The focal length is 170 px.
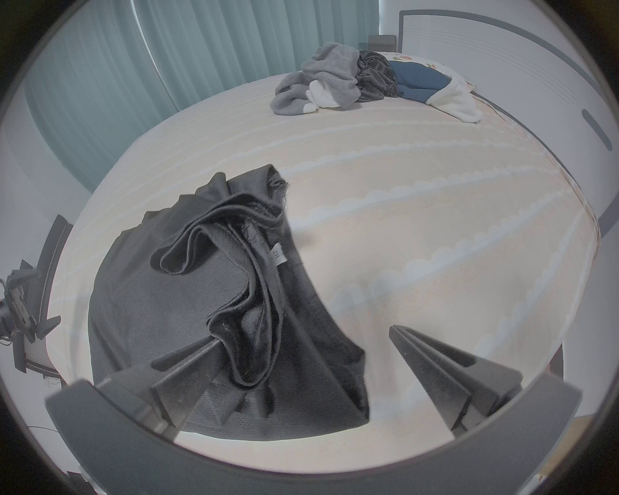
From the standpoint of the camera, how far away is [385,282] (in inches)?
4.37

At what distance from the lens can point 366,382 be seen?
0.082 metres

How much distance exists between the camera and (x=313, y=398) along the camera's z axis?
0.252 feet

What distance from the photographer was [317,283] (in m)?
0.118

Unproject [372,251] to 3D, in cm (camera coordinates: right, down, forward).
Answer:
(4.9, 0.3, 12.3)

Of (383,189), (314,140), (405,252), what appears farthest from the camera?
(314,140)

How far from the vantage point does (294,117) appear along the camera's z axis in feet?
0.858

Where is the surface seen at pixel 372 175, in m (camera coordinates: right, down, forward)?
(0.067, -0.077, 0.162)

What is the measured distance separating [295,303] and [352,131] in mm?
247

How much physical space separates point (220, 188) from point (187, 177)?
0.407 feet

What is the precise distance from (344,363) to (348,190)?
5.64 inches

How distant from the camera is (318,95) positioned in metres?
0.259

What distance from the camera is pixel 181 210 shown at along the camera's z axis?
0.452 ft

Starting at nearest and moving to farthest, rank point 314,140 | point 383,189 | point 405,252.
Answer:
1. point 405,252
2. point 383,189
3. point 314,140

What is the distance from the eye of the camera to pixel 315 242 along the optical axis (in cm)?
13.4

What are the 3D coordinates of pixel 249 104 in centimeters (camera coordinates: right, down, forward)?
(-17.4, -41.8, 37.6)

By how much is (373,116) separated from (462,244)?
0.852 feet

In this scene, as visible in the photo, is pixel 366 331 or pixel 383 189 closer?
pixel 366 331

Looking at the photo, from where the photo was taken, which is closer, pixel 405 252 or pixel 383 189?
pixel 405 252

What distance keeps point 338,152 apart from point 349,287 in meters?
0.163

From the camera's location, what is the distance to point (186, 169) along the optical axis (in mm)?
229

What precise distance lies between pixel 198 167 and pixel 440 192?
0.332 meters

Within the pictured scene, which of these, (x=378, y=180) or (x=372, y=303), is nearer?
(x=372, y=303)
